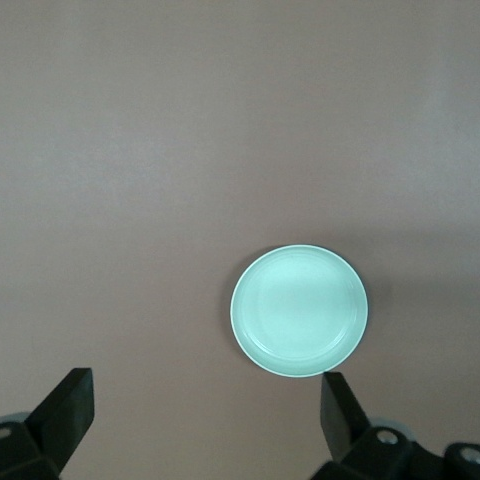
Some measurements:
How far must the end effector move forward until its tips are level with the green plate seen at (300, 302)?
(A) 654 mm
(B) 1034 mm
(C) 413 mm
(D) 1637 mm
C
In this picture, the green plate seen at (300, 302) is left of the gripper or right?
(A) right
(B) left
A
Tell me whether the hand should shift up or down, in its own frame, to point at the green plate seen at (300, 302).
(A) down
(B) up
A
